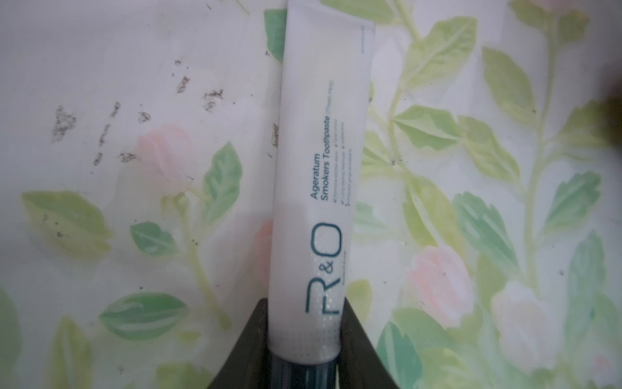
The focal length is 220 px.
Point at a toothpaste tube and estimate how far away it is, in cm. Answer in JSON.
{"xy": [319, 151], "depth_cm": 9.8}
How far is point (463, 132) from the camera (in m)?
0.113
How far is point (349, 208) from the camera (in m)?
0.098
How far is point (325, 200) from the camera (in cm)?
9.4
